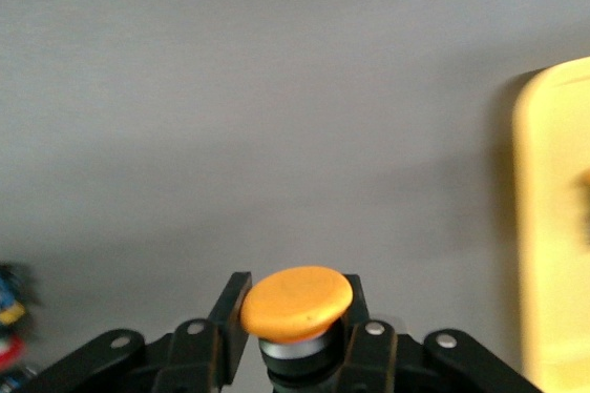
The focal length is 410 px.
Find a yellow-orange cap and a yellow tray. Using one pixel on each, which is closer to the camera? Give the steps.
Yellow-orange cap: pixel (295, 304), depth: about 13.6 cm
Yellow tray: pixel (580, 116), depth: about 33.5 cm
Comparison: 13.6 < 33.5
Closer to the camera: yellow-orange cap
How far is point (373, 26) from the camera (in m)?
0.30
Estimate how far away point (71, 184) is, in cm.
32.0
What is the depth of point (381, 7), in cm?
30.2
